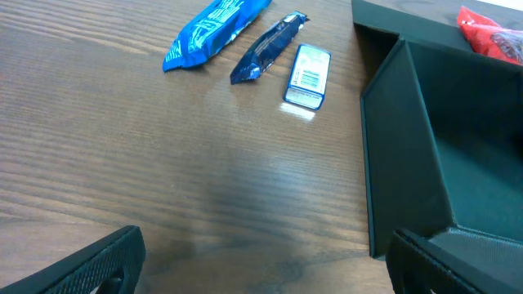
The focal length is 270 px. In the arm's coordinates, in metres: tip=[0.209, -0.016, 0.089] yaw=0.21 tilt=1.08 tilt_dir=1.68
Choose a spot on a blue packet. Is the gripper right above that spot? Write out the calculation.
Blue packet: pixel (260, 56)
Going straight down, the gripper lands at: (232, 282)
Error right in the image ≈ 0.010 m
Error up in the image ≈ 0.203 m
Image right, in the arm's axes = (cos(yaw), sin(yaw)) = (cos(0.21), sin(0.21)) = (0.978, 0.208)
Image up, in the arm's axes = (-sin(yaw), cos(yaw)) = (-0.208, 0.978)
Move = error right × image right + error up × image up = 0.010 × (0.978, 0.208) + 0.203 × (-0.208, 0.978) = (-0.032, 0.201) m
New position = tip + move = (0.209, -0.016) + (-0.032, 0.201) = (0.177, 0.185) m
Distance to move = √((-0.032)² + 0.201²) = 0.204 m
Lined up (within 0.02 m)? 0.204 ≥ 0.02, so no
